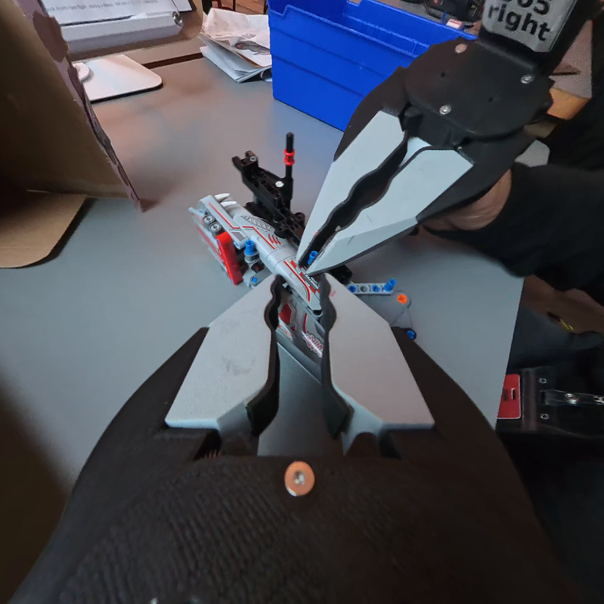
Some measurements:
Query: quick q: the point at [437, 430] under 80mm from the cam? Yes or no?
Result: yes
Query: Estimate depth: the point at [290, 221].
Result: 166mm
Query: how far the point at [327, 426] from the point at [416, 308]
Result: 128mm
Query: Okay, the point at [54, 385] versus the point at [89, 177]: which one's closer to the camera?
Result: the point at [54, 385]
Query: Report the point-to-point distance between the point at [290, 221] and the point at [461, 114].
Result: 108mm
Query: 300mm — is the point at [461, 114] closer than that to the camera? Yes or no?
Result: yes
